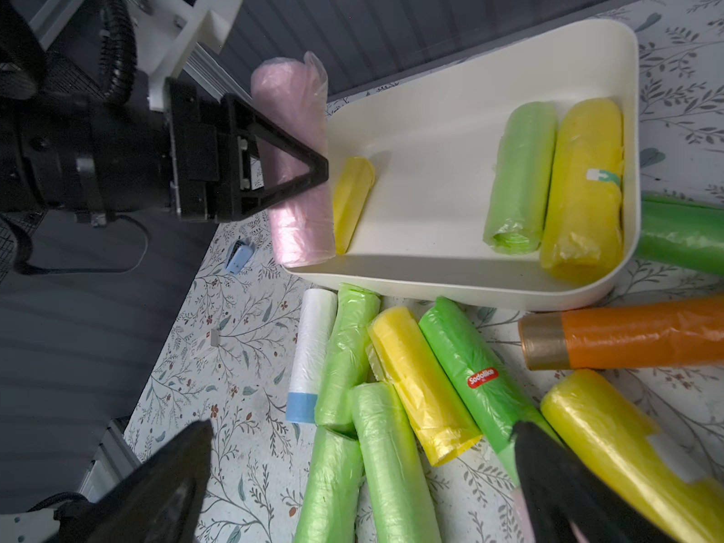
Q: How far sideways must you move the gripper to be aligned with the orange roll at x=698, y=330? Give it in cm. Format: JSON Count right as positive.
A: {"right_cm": 20.9}
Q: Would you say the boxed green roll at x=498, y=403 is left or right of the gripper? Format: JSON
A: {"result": "right"}
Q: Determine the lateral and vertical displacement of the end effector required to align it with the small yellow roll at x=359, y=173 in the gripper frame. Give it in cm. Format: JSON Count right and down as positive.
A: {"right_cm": -1.2, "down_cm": -0.4}
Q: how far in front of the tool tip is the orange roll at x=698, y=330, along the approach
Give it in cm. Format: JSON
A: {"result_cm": 9.5}
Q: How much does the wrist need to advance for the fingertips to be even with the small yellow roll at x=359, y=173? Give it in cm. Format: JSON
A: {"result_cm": 37.4}
